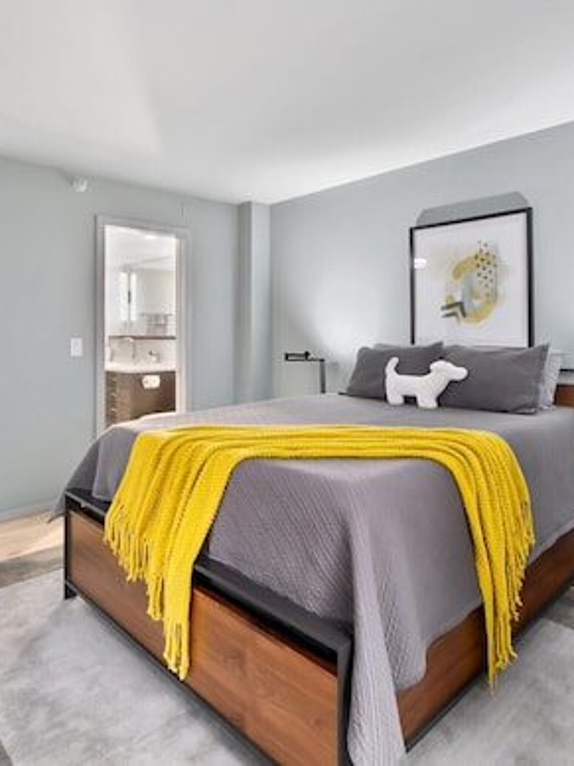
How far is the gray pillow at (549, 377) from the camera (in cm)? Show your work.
Endpoints: (556, 348), (544, 410)
Real span ≈ 34.2 cm
Apparent span = √((556 - 544)² + (410 - 348)²) = 63 px
Focal length ≈ 540 px
Depth = focal length · real span / apparent span = 540 · 34.2 / 63 = 293.1 cm
